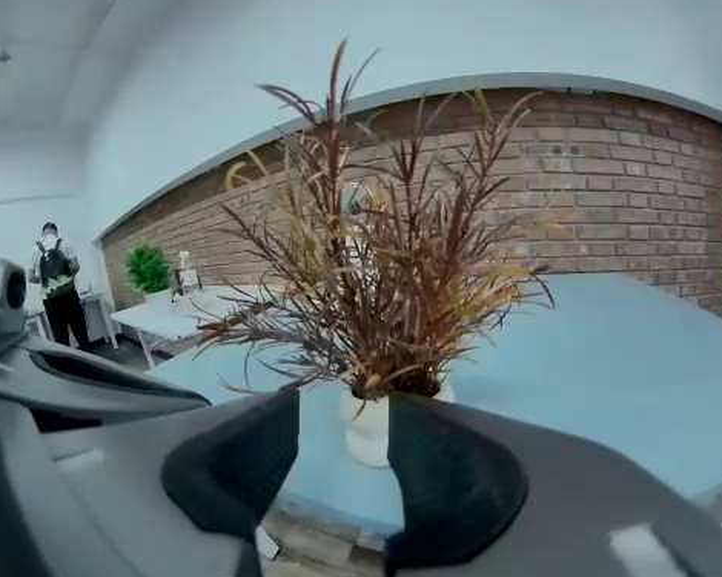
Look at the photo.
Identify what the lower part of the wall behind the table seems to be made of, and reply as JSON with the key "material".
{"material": "brick"}
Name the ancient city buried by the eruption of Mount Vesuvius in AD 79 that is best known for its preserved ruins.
Pompeii
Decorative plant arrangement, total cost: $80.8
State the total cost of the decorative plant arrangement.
$80.8
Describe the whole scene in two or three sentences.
A gripper with dark pads reaches toward a pale vase holding a bushy plant with reddish-brown and yellowish leaves on a light blue table. Behind it is a wall with brick below and a plain pale surface above. On the left, a person wearing a backpack stands near a white table with a green plant on it.
I want to know how far the spot at (498, 114) is from the camera.
In this image, the depth of the spot at (498, 114) is roughly 63.4 cm.
what depth is the spot at (241, 270) at
From where the picture was taken, the spot at (241, 270) is about 113.5 cm away.
